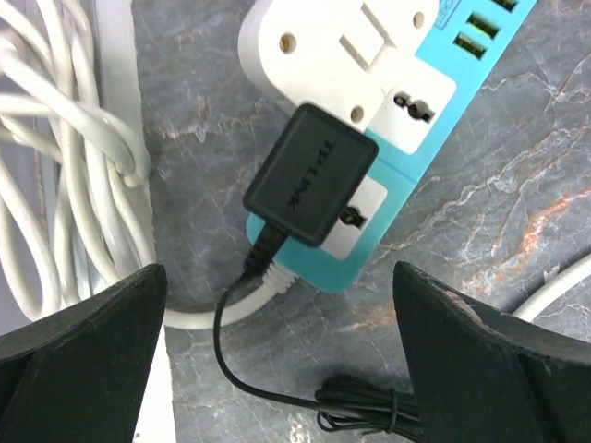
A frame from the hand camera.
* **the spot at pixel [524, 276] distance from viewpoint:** 7.4 in
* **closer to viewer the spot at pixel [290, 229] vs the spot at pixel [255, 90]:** the spot at pixel [290, 229]
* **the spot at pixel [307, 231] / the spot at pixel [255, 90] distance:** 4.1 in
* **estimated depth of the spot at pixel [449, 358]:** 3.9 in
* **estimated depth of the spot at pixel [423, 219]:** 7.4 in
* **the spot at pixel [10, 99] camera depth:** 5.5 in
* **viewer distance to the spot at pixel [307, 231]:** 4.3 in
